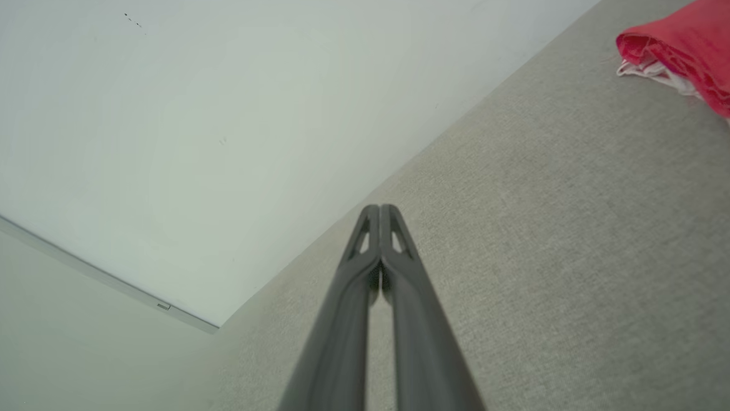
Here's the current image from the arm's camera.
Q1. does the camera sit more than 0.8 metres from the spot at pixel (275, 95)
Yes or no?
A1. no

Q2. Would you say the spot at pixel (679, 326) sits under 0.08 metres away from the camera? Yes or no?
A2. no

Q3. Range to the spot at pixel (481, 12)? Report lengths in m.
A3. 0.516 metres

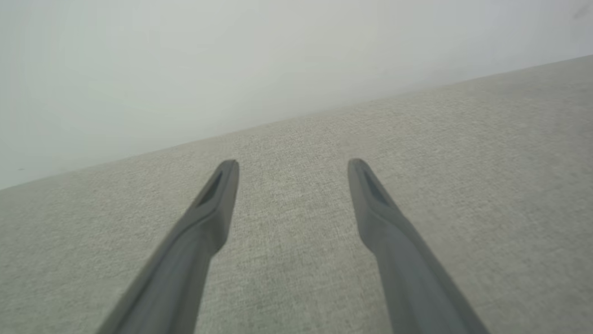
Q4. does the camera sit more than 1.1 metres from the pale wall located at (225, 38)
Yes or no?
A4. no

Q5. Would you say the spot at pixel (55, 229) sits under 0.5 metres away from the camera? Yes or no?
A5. yes

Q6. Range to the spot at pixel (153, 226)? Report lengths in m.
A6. 0.194 metres

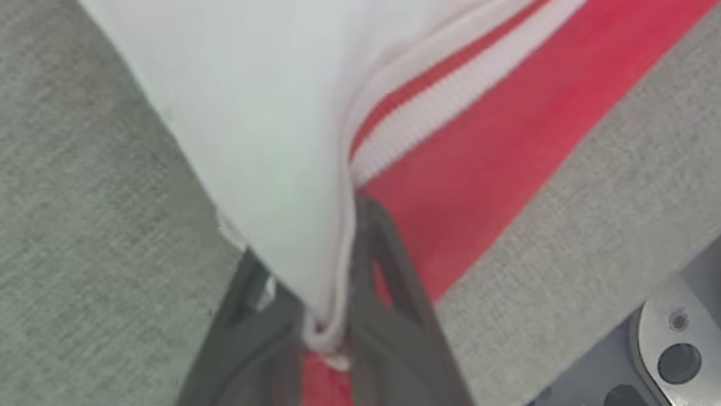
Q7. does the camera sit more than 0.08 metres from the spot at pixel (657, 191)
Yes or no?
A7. yes

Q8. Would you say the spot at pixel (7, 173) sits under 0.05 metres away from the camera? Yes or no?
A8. no

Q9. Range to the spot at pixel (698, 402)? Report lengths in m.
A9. 0.433 metres

